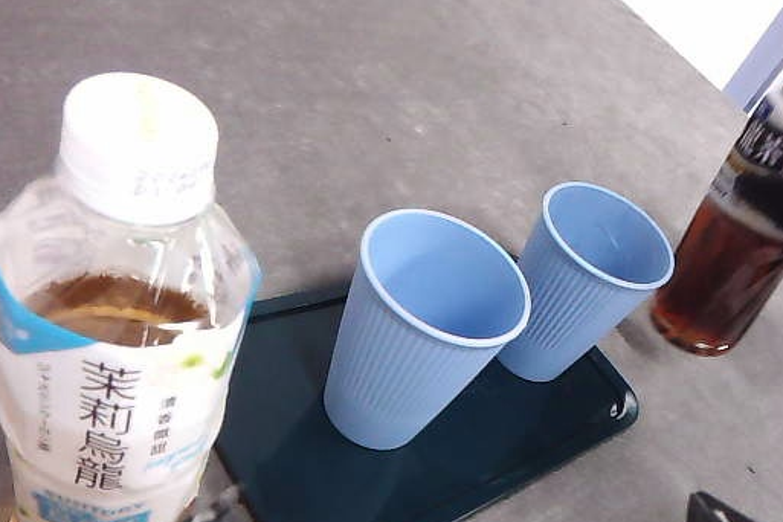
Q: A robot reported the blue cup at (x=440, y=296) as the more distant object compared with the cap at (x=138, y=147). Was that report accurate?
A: yes
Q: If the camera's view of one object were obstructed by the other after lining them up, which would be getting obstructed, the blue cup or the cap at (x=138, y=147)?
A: the blue cup
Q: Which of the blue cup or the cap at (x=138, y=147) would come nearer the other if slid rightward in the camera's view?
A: the cap
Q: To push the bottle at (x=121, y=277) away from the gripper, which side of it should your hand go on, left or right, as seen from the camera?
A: right
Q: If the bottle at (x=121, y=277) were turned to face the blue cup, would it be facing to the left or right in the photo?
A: right
